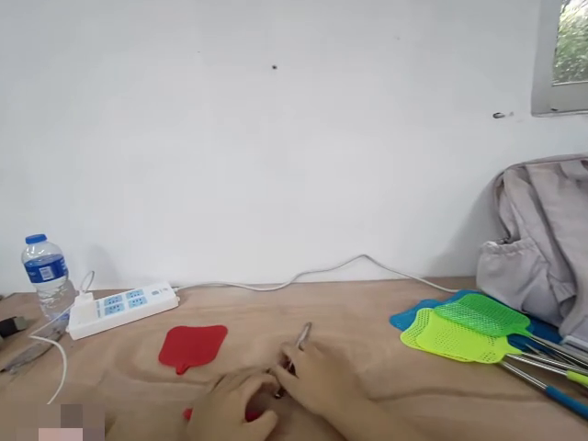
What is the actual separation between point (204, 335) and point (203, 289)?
159 millimetres

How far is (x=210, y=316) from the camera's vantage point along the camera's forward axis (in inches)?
22.93

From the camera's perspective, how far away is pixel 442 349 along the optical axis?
1.605ft

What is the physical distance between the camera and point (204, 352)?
1.596 feet

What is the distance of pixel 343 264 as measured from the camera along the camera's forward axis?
69.1 cm

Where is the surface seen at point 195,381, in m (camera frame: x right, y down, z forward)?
(-0.140, 0.292, 0.430)

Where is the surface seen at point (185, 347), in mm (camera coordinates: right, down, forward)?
(-182, 273, 497)

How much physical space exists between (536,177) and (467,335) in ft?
1.278

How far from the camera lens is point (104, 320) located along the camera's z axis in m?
0.547

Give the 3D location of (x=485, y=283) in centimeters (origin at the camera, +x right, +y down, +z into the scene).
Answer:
(33.2, 14.1, 59.5)

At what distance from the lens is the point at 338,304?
2.055 ft

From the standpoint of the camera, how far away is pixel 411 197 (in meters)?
0.650

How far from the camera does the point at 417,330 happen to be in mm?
536

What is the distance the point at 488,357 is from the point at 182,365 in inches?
16.89

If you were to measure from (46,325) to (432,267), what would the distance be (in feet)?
2.643

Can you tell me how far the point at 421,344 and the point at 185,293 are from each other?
1.504 ft

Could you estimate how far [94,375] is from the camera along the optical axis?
0.441 meters

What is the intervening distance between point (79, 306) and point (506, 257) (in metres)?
0.766
